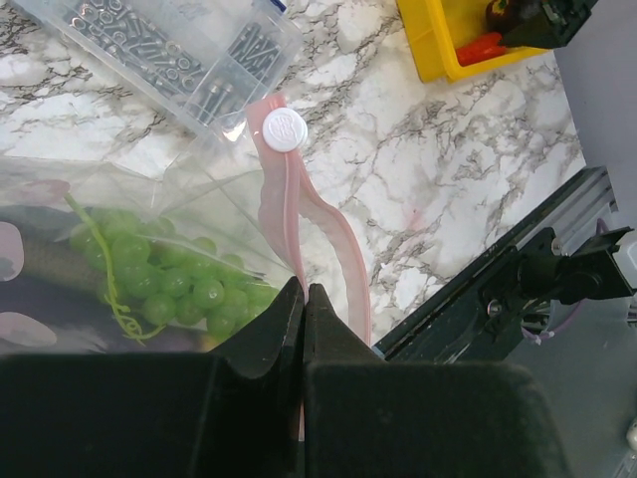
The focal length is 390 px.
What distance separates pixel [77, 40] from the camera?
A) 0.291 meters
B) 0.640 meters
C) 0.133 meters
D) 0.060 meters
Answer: A) 0.291 meters
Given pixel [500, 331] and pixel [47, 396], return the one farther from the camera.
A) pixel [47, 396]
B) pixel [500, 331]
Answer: B) pixel [500, 331]
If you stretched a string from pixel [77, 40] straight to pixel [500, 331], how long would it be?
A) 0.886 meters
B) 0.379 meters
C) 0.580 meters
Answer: C) 0.580 meters
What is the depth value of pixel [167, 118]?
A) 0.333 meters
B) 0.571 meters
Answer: A) 0.333 meters
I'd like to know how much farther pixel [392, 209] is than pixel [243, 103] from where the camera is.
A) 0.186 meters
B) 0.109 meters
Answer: B) 0.109 meters
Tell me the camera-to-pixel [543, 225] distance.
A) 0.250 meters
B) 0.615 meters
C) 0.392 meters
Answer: B) 0.615 meters
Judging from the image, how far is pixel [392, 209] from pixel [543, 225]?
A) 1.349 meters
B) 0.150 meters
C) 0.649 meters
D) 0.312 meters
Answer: D) 0.312 meters
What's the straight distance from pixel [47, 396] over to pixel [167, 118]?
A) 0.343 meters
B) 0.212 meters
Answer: A) 0.343 meters
